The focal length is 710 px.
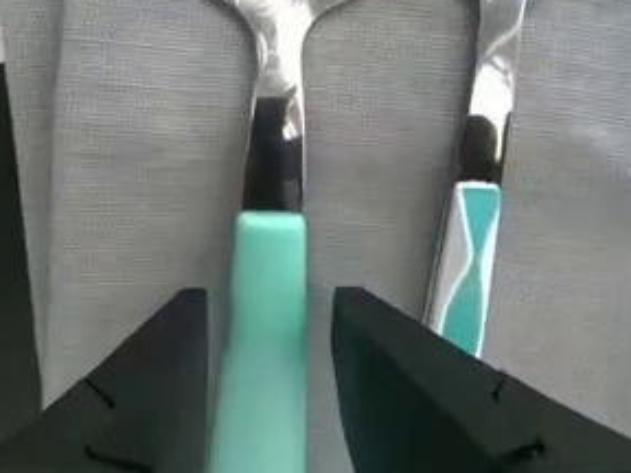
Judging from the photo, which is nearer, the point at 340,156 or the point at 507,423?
the point at 507,423

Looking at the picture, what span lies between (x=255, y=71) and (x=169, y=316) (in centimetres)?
4.0

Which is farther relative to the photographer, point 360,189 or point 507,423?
point 360,189

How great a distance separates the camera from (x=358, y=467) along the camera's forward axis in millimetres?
96

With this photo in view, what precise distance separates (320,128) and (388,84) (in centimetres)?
1.2

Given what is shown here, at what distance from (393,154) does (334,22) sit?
0.022 meters

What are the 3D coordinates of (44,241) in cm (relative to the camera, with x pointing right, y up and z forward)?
(-4.4, -0.1, 11.1)

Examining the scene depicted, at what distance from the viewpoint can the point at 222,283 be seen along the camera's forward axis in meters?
0.114

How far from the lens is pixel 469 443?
0.211 feet

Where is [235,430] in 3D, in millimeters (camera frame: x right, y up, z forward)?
(-13, -30, 112)

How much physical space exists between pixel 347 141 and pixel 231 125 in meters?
0.018

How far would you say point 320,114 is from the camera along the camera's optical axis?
0.110 m

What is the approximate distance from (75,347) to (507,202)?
71 millimetres

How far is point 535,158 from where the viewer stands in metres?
0.113

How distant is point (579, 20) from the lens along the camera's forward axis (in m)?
0.109

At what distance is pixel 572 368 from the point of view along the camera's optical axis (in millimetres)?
123

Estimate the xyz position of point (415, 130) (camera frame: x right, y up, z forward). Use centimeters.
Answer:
(1.5, 1.6, 11.1)

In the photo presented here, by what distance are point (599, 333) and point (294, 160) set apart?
0.187ft

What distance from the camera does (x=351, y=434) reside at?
0.096 m

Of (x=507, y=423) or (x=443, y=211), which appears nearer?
(x=507, y=423)

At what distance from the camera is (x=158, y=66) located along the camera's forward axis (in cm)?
10.4
